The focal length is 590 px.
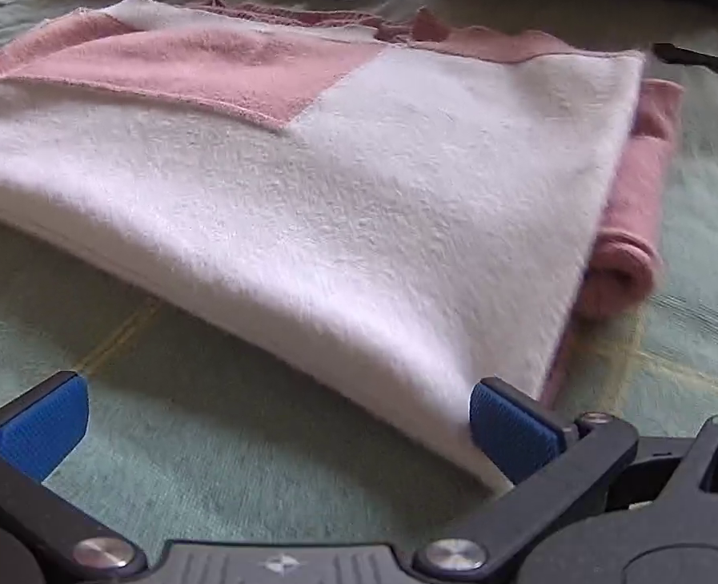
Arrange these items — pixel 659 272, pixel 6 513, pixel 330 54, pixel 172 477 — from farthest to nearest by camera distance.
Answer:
pixel 330 54, pixel 659 272, pixel 172 477, pixel 6 513

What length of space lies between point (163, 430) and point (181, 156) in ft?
0.41

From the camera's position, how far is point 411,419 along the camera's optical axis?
6.36 inches

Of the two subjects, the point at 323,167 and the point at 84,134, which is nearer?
the point at 323,167

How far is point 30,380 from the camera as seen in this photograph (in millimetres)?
179

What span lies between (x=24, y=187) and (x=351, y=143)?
0.475ft

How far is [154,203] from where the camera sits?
8.56 inches

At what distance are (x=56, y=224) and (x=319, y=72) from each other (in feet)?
0.51

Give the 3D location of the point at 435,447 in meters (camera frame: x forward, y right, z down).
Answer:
(0.159, 0.021, 0.042)

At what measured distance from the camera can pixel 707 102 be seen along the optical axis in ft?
1.03

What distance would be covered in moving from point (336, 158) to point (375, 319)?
0.09 metres

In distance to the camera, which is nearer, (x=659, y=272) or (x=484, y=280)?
(x=484, y=280)

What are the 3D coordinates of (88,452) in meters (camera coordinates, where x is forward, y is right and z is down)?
(0.160, -0.079, 0.049)

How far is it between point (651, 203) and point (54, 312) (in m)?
0.23

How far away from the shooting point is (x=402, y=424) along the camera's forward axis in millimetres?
163

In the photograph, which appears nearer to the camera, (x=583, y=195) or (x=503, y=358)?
(x=503, y=358)

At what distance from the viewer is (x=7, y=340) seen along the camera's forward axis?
192mm

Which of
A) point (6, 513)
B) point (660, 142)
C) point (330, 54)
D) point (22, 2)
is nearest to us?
point (6, 513)

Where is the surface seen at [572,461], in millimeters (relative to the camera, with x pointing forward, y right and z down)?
(82, 32, 25)

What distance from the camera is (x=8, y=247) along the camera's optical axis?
22.8 centimetres

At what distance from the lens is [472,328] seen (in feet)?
0.58

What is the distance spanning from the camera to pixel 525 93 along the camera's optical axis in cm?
27.6

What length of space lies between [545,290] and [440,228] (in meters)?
0.04
